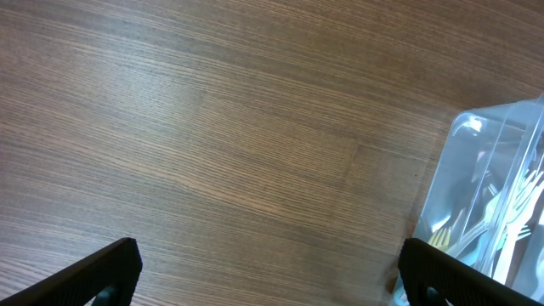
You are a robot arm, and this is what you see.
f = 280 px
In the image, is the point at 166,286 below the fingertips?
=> Yes.
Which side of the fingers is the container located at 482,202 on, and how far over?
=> Just about 9.1 in right.
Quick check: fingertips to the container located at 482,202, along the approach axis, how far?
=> 6.9 in along the approach axis.
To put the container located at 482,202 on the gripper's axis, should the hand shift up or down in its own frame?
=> Shift down.
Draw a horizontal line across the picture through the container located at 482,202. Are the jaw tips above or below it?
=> In the picture, the jaw tips are below the container located at 482,202.
